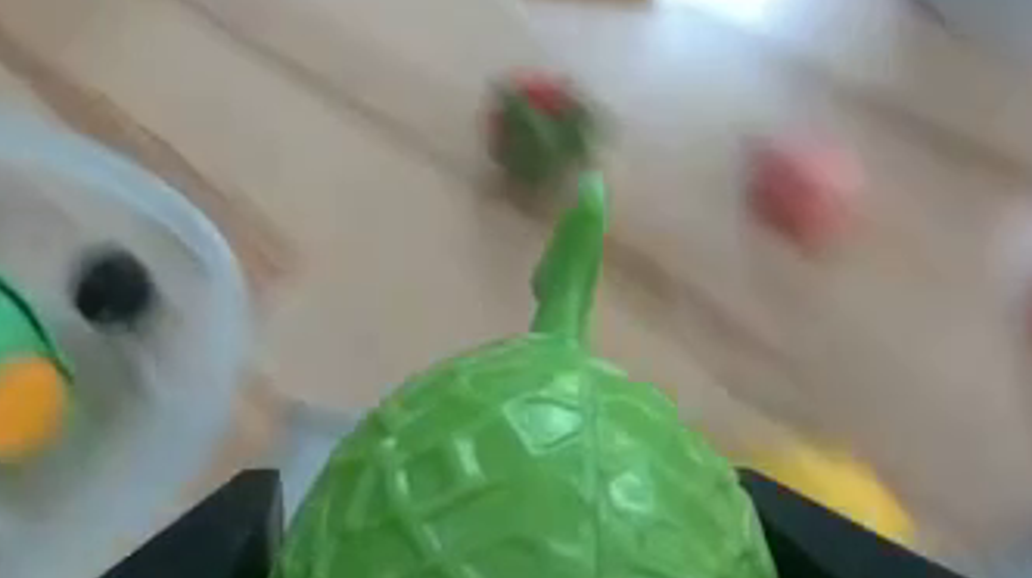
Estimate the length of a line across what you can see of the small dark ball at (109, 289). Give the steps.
True size ≈ 2.5 cm
Edges: (73, 289), (156, 289)
Size in the image = 156 - 73 = 83 px
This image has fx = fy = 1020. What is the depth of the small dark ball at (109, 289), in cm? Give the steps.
Depth = focal length · true size / size in the image = 1020 · 2.5 / 83 = 30.7 cm
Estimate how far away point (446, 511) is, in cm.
7.4
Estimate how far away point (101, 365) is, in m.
0.317
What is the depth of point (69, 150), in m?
0.376
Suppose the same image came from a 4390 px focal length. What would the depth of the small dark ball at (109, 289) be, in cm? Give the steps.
Depth = focal length · true size / size in the image = 4390 · 2.5 / 83 = 132.2 cm
